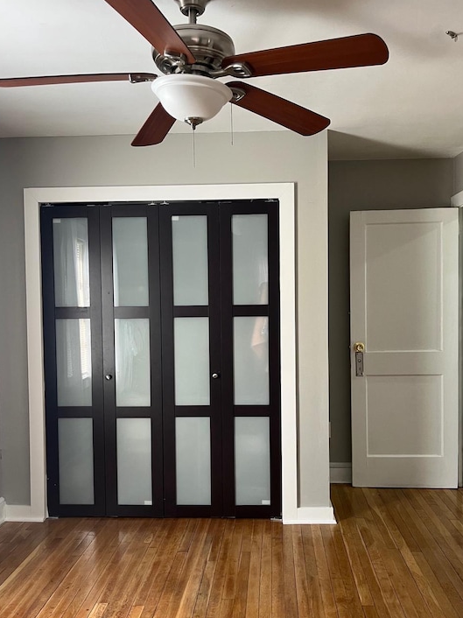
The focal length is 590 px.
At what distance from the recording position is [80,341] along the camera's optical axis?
393cm

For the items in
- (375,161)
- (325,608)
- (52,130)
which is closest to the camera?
(325,608)

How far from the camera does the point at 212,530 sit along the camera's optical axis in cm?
367

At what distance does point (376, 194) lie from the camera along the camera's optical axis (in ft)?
15.3

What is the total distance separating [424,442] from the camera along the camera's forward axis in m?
4.48

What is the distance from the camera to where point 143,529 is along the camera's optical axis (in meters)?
3.71

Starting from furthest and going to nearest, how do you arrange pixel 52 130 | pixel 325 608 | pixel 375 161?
pixel 375 161, pixel 52 130, pixel 325 608

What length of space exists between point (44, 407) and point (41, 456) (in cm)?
33

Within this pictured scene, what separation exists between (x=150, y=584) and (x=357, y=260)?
2732 mm

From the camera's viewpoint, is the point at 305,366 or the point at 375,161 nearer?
the point at 305,366

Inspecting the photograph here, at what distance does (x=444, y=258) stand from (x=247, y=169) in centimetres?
172

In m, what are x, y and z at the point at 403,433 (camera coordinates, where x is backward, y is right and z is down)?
(-4.48, 1.32, 0.96)

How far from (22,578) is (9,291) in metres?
1.79

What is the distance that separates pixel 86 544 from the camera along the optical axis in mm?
3482

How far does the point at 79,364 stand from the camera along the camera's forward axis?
3.93 metres

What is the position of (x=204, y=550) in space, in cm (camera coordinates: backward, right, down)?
(-338, -16, 141)

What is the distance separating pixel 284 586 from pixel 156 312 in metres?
1.84

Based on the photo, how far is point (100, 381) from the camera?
391 cm

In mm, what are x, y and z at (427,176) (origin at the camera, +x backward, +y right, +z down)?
(-4615, 1532, -1034)

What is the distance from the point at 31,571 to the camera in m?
3.16

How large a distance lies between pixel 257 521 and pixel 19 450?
166 cm

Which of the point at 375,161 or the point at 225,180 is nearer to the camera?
the point at 225,180

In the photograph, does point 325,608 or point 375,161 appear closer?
point 325,608
